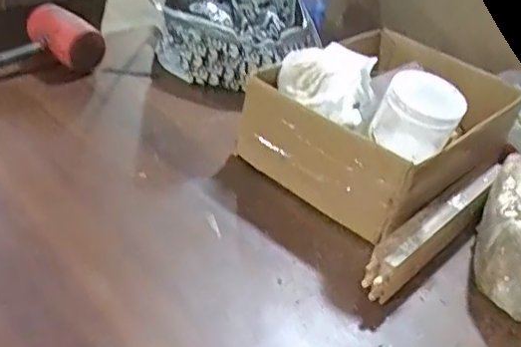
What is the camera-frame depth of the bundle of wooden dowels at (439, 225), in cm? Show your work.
Edge pixels: (365, 288), (499, 164)
Actual span across the view ~ 21.2 cm
Apparent span = sqrt((499 - 365)**2 + (288 - 164)**2) = 183 px
Focal length ~ 570 px
Distance from the camera = focal length * actual span / apparent span = 570 * 21.2 / 183 = 66.0 cm
